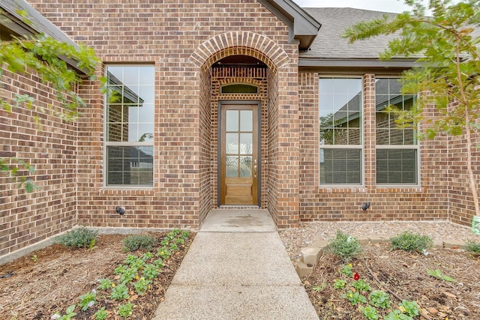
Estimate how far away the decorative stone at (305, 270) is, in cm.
258.6
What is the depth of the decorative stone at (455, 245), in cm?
306.1
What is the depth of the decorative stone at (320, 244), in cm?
297.0
